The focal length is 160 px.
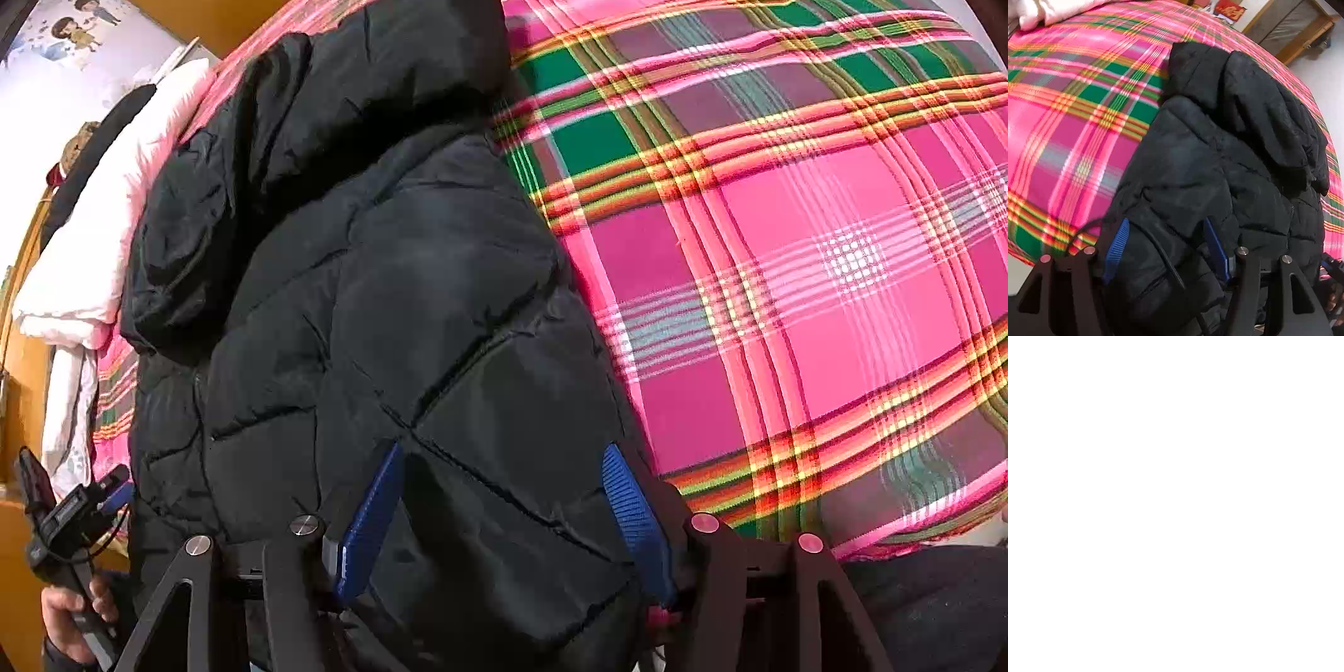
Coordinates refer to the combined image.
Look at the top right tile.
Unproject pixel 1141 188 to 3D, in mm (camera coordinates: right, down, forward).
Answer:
(-30, 18, 136)

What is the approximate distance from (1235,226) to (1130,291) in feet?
0.424

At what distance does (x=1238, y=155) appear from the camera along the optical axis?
0.185m

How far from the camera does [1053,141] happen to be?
0.134 meters

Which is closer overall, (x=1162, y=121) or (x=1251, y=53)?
(x=1162, y=121)

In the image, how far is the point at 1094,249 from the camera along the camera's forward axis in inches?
2.74

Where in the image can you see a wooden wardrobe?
[1291, 28]

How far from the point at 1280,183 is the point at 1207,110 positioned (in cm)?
15.6

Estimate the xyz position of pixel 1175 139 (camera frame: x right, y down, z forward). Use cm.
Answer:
(-0.1, -2.8, 15.2)

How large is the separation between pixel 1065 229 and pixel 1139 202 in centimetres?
7.8

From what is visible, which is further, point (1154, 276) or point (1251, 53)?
point (1251, 53)

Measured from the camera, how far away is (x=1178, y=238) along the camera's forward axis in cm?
13.7

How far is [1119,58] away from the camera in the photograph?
223 mm

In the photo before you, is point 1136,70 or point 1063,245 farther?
point 1136,70

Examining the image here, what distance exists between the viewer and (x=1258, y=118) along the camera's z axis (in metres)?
0.180

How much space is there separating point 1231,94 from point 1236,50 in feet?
1.747

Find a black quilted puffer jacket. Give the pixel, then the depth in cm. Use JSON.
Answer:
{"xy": [1219, 160], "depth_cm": 16.7}

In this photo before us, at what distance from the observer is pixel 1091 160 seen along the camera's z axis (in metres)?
0.147

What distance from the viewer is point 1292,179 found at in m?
0.207
